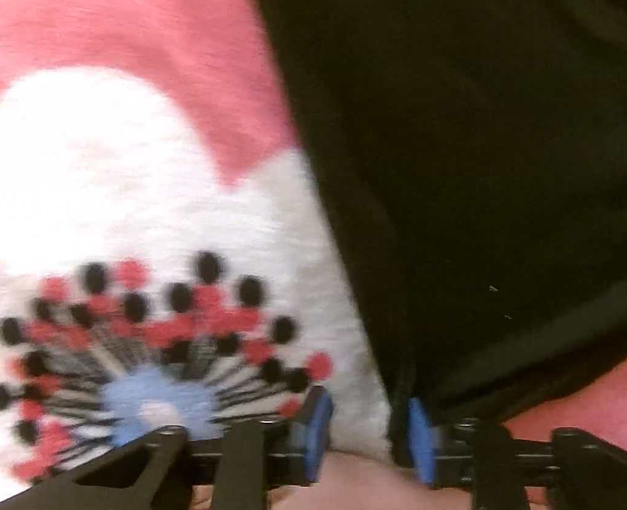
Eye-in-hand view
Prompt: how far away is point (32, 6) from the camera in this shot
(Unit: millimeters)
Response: approx. 105mm

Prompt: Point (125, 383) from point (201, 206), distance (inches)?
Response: approx. 2.3in

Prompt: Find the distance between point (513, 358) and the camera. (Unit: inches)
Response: approx. 6.1in

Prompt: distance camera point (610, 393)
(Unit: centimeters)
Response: approx. 17.2cm

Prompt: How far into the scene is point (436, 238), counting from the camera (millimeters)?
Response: approx. 152mm

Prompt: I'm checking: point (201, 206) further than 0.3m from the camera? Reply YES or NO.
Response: NO

